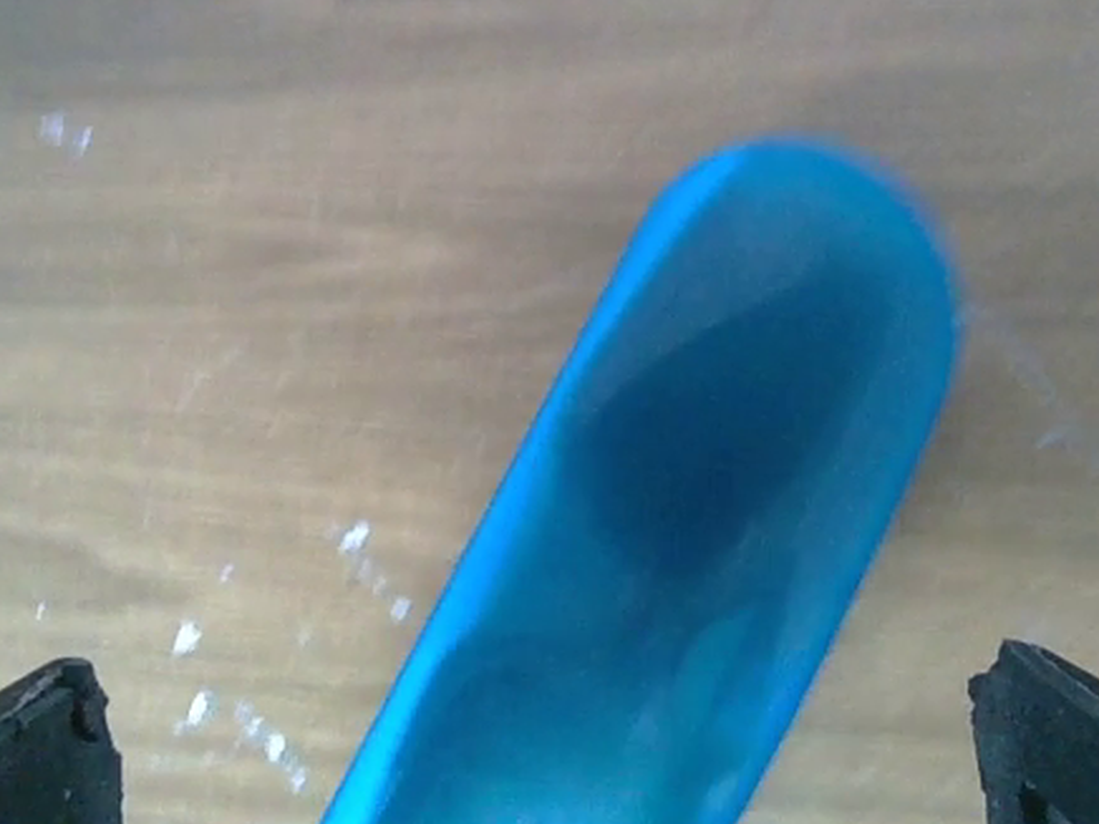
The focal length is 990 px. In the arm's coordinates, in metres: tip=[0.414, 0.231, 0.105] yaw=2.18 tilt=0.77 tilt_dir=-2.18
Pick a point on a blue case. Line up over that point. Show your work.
Blue case: at (596, 696)
Where the gripper would land: (656, 684)
Offset right in the image ~ -0.008 m
Offset up in the image ~ -0.001 m
Image right, in the arm's axes = (cos(yaw), sin(yaw)) = (cos(2.18), sin(2.18)) = (-0.572, 0.820)
Image up, in the arm's axes = (-sin(yaw), cos(yaw)) = (-0.820, -0.572)
Move = offset right * image right + offset up * image up = -0.008 * (-0.572, 0.820) + (-0.001) * (-0.820, -0.572) = (0.005, -0.006) m
Goal = tip + move = (0.414, 0.231) + (0.005, -0.006) = (0.419, 0.225) m
Distance to move = sqrt(0.005**2 + (-0.006)**2) = 0.008 m
Lined up before moving (within 0.02 m)? 0.008 < 0.02, so yes
